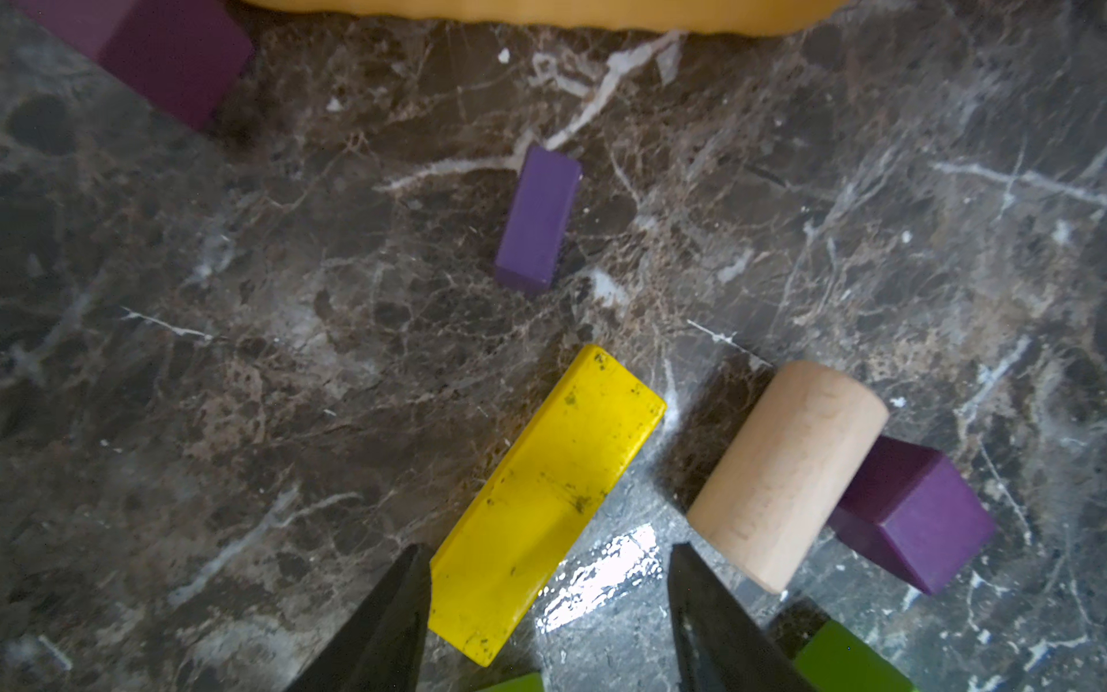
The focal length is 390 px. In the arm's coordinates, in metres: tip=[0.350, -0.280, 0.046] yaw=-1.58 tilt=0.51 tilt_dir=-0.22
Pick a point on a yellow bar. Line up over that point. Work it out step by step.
Yellow bar: at (546, 502)
Spot straight below the gripper: (542, 530)
Gap right in the picture ≈ 0.001 m
Gap up in the picture ≈ 0.007 m
Picture right, in the arm's axes = (cos(yaw), sin(yaw)) = (cos(-1.58), sin(-1.58)) = (-0.009, -1.000)
Picture up, in the arm's axes = (-sin(yaw), cos(yaw)) = (1.000, -0.009)
Move = gap right × picture right + gap up × picture up = 0.001 × (-0.009, -1.000) + 0.007 × (1.000, -0.009) = (0.007, -0.001) m
Target = tip + move = (0.350, -0.280) + (0.007, -0.001) = (0.357, -0.281) m
Length of the move = √(0.007² + (-0.001)²) = 0.007 m
Lined up before moving (within 0.02 m)? 0.007 < 0.02, so yes
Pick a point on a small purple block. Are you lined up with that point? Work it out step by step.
Small purple block: at (535, 219)
Spot straight below the gripper: (542, 530)
Gap right in the picture ≈ -0.004 m
Gap up in the picture ≈ 0.079 m
Picture right, in the arm's axes = (cos(yaw), sin(yaw)) = (cos(-1.58), sin(-1.58)) = (-0.009, -1.000)
Picture up, in the arm's axes = (-sin(yaw), cos(yaw)) = (1.000, -0.009)
Move = gap right × picture right + gap up × picture up = -0.004 × (-0.009, -1.000) + 0.079 × (1.000, -0.009) = (0.079, 0.003) m
Target = tip + move = (0.350, -0.280) + (0.079, 0.003) = (0.429, -0.277) m
Length of the move = √(0.079² + 0.003²) = 0.079 m
Lined up (within 0.02 m)? 0.079 ≥ 0.02, so no
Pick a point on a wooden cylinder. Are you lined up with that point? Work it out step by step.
Wooden cylinder: at (784, 474)
Spot straight below the gripper: (542, 530)
Gap right in the picture ≈ 0.066 m
Gap up in the picture ≈ 0.017 m
Picture right, in the arm's axes = (cos(yaw), sin(yaw)) = (cos(-1.58), sin(-1.58)) = (-0.009, -1.000)
Picture up, in the arm's axes = (-sin(yaw), cos(yaw)) = (1.000, -0.009)
Move = gap right × picture right + gap up × picture up = 0.066 × (-0.009, -1.000) + 0.017 × (1.000, -0.009) = (0.016, -0.066) m
Target = tip + move = (0.350, -0.280) + (0.016, -0.066) = (0.366, -0.346) m
Length of the move = √(0.016² + (-0.066)²) = 0.068 m
Lined up (within 0.02 m)? 0.068 ≥ 0.02, so no
